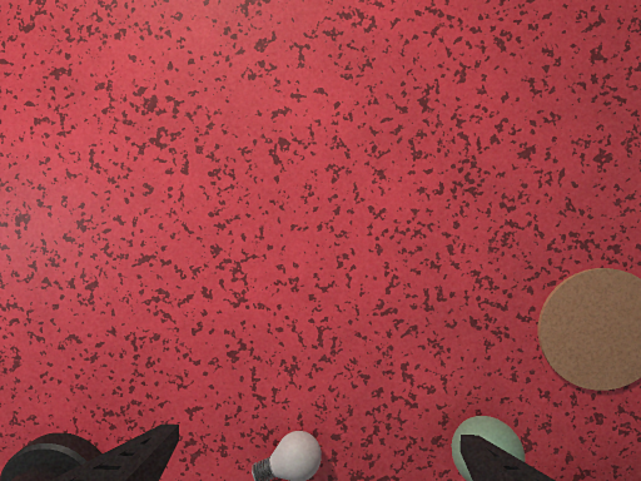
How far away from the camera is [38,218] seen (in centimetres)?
34.7

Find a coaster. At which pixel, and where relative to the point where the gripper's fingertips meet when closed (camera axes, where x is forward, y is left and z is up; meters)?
(594,328), offset (0.238, -0.223, -0.026)

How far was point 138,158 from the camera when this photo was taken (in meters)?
0.341

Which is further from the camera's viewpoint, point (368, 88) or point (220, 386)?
point (220, 386)

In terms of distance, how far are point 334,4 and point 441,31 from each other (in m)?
0.087

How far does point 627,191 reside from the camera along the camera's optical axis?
32.8 centimetres

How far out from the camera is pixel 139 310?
1.146ft

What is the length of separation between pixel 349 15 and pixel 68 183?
0.886 ft

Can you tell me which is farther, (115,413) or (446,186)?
(115,413)

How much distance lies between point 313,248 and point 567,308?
212 mm

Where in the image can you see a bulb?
(291, 459)

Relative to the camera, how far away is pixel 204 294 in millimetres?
346

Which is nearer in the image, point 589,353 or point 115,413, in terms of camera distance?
point 589,353

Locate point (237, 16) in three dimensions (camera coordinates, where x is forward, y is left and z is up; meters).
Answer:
(0.330, 0.067, 0.180)

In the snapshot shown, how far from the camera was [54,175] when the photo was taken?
34.4cm

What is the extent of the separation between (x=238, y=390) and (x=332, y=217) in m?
0.168

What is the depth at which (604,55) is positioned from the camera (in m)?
0.322

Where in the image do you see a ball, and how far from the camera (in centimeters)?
[488, 432], 30.6 centimeters

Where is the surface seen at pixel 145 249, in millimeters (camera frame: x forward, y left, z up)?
(346, 147, -8)

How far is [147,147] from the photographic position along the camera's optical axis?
0.340 m
